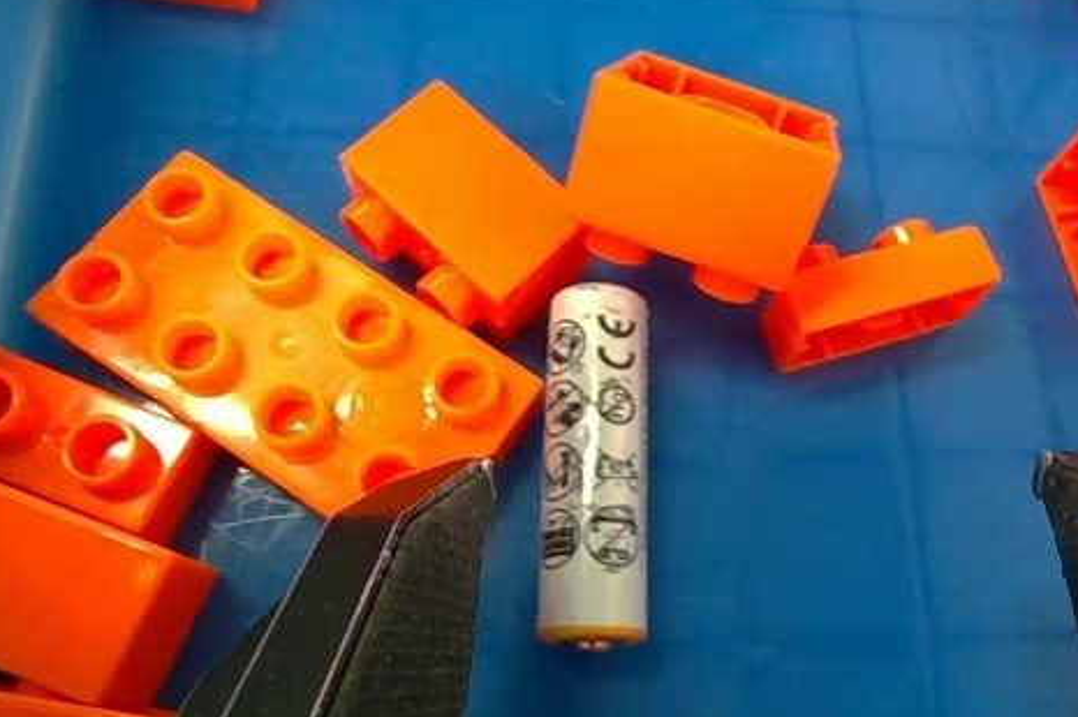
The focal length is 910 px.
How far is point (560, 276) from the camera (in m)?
0.133
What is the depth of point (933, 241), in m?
0.136
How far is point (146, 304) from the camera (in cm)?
11.7
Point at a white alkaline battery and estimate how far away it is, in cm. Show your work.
Pixel: (595, 454)
Edge pixels: (593, 285), (593, 646)
Apparent size = 646 - 285 = 361 px
Real size: about 4.8 cm
Distance from the camera = focal length * real size / apparent size = 910 * 4.8 / 361 = 12.1 cm
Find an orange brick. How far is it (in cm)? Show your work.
Pixel: (230, 313)
Edge pixels: (224, 446), (347, 256)
Apparent size = sqrt((347 - 224)^2 + (446 - 256)^2) = 226 px
Real size: about 3.0 cm
Distance from the camera = focal length * real size / apparent size = 910 * 3.0 / 226 = 12.1 cm
